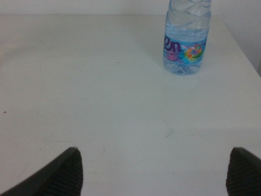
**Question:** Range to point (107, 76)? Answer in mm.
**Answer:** 395 mm

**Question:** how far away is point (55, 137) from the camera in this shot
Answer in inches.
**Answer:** 11.8 in

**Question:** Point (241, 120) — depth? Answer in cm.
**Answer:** 31.3 cm

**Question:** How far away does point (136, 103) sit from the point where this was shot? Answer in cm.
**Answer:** 34.2 cm

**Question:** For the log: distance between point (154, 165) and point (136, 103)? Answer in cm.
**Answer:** 10.3 cm

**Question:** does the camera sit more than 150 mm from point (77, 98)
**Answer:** yes

